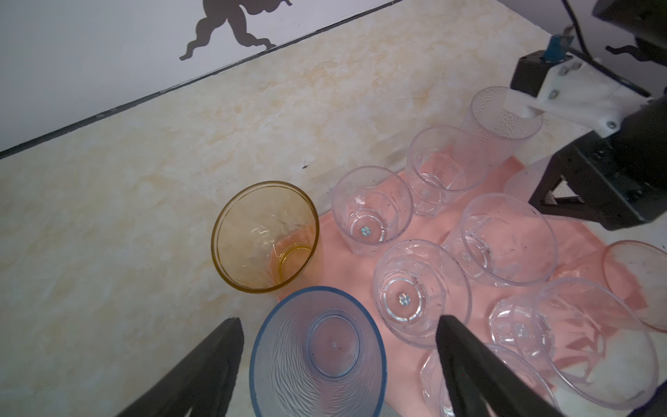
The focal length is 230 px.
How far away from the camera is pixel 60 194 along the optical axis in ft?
1.24

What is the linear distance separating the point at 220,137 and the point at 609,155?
475mm

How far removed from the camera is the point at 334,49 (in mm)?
495

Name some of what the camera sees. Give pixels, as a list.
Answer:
- amber glass [265, 236]
- blue-grey glass [318, 361]

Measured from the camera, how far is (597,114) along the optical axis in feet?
0.58

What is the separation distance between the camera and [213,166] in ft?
1.26

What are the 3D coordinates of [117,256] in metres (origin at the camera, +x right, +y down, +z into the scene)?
(-0.308, 0.077, 0.326)

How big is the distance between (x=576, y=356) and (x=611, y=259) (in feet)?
0.31

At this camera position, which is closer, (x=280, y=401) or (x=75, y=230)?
(x=280, y=401)

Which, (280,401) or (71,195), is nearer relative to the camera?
(280,401)

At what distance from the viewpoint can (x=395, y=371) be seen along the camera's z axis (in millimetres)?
251

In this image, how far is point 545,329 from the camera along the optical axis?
258 millimetres

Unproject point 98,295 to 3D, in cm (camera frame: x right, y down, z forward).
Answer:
(-31.2, 11.9, 30.5)

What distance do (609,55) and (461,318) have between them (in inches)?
24.85

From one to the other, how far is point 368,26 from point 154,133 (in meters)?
0.49

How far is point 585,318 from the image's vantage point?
8.77 inches

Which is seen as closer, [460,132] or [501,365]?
[501,365]

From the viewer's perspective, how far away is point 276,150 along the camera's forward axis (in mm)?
391
